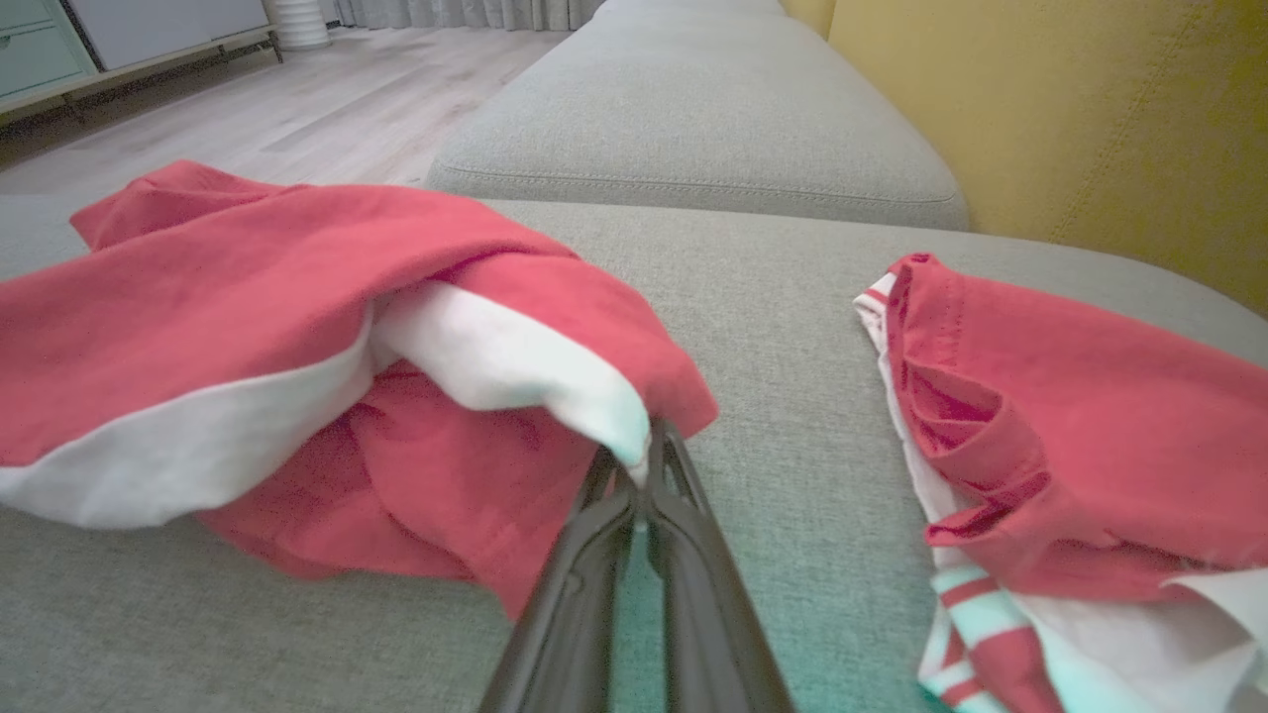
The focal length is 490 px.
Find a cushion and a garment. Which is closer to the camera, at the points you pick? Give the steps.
Cushion: pixel (156, 625), depth: about 11.5 cm
Garment: pixel (328, 364), depth: about 9.4 cm
Compare the depths: 9.4 < 11.5
Closer to the camera: garment
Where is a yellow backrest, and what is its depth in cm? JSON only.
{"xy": [1085, 102], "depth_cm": 37.5}
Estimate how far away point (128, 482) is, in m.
0.089
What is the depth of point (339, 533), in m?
0.112
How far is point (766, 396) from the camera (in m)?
0.177
